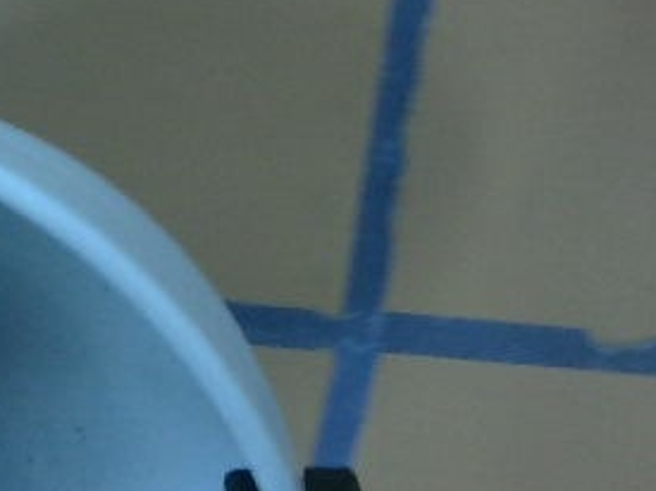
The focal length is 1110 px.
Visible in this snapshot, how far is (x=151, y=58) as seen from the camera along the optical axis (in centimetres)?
24.4

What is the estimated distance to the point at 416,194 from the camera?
0.850 ft

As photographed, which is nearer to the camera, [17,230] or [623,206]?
[17,230]

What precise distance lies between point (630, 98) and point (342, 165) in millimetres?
68

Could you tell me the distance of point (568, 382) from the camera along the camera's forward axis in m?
0.274

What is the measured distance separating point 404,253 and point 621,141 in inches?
2.21

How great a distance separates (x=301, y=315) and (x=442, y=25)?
0.074 m

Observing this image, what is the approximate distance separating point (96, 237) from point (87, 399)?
52 millimetres

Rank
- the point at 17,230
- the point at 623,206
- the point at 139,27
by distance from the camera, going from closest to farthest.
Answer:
the point at 17,230, the point at 139,27, the point at 623,206

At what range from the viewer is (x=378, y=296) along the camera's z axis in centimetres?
26.3

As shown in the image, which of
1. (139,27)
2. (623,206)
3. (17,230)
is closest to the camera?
(17,230)

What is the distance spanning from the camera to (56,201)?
0.469 feet

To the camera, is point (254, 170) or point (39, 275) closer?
point (39, 275)

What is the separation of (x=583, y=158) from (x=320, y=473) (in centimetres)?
12.9

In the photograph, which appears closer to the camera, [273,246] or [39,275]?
[39,275]

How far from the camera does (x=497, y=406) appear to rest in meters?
0.272

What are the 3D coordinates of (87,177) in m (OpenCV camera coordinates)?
(-0.039, -0.011, 0.177)

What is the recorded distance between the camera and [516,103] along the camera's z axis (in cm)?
25.8

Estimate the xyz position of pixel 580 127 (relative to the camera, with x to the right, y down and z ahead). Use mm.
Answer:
(58, -27, 261)

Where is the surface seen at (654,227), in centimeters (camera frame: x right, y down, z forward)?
(7.6, -0.5, 26.8)

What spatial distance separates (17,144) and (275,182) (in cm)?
10.0

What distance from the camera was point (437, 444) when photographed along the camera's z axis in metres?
0.272

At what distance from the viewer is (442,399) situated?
270mm
